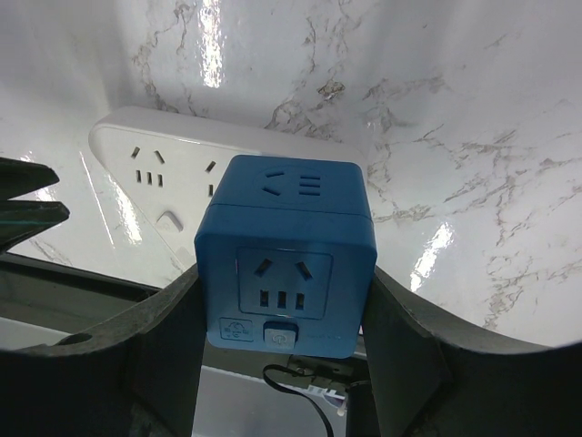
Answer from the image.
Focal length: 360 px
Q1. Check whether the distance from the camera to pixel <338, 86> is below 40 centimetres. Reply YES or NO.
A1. YES.

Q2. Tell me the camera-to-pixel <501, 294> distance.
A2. 26.5 centimetres.

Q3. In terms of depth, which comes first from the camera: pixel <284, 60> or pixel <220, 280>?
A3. Pixel <220, 280>.

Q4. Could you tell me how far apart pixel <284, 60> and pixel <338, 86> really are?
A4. 3.0 centimetres.

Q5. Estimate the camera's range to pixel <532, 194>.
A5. 20.2 centimetres.

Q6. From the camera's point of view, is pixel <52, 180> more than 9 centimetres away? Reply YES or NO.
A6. YES.

